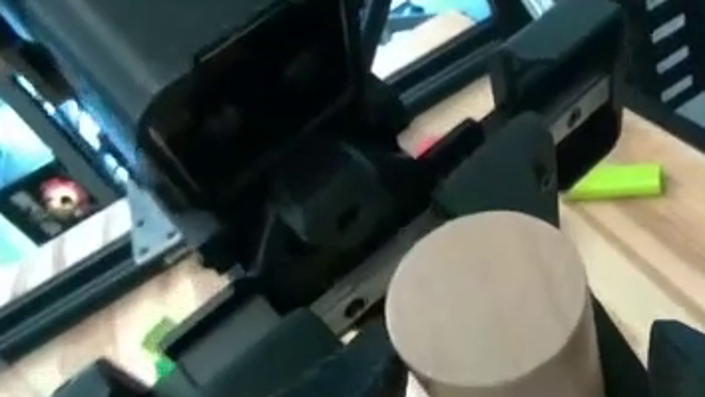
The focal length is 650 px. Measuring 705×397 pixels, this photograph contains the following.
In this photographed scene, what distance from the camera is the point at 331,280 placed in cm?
16.0

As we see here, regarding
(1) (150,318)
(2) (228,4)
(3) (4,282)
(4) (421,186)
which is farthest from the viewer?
(3) (4,282)

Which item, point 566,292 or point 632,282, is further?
point 632,282

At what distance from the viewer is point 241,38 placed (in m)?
0.12

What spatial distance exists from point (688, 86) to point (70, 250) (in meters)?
0.74

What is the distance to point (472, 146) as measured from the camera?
0.16 metres

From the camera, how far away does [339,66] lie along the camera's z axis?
0.14 metres

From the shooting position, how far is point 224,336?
0.14 m

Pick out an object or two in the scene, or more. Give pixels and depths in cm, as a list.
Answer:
- cylinder [500,356]: 8.4 cm

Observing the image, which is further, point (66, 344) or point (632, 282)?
point (66, 344)

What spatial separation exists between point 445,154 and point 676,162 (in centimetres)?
36.9

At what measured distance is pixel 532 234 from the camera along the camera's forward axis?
3.76 inches

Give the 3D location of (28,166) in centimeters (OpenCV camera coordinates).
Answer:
(-94.0, -8.8, 211.2)

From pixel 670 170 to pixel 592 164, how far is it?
0.993 feet

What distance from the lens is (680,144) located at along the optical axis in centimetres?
46.7

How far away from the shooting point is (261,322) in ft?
0.47

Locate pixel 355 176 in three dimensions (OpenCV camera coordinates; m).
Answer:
(0.001, -0.005, 0.150)

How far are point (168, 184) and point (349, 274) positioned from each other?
0.160ft
